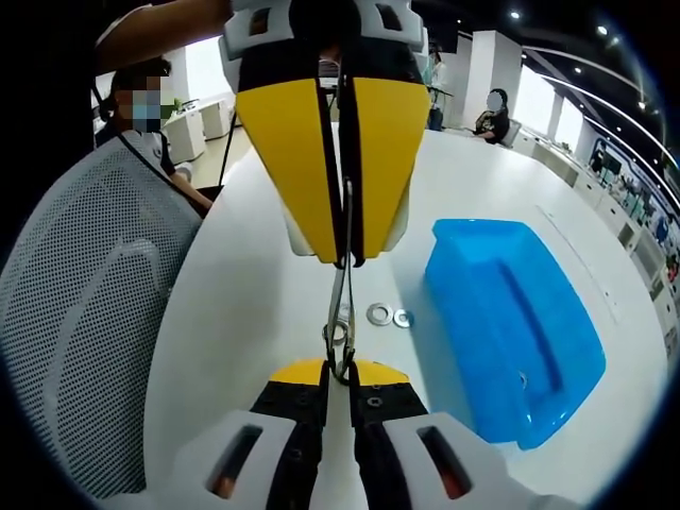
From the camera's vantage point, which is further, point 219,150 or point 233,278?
point 219,150

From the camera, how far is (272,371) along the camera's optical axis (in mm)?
128

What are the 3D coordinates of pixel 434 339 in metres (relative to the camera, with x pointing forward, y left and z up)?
(0.147, -0.067, -0.058)

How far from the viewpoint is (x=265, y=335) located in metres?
0.146

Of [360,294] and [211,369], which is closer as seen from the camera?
[211,369]

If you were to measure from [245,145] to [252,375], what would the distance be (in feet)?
10.808

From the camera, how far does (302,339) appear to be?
146mm

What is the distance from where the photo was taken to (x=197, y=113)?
88.16 inches

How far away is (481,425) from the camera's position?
0.299 ft

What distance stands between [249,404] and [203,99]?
16.296 ft

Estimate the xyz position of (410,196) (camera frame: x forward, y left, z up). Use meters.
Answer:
(0.284, -0.092, 0.086)

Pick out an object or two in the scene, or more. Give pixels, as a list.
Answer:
- tweezers (340,299)

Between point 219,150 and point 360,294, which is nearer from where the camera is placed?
point 360,294

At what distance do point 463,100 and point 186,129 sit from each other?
466.1 cm

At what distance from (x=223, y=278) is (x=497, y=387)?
8.53 inches

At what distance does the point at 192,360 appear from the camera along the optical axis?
0.125 meters

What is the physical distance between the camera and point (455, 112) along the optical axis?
3206 mm

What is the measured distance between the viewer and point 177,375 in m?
0.114
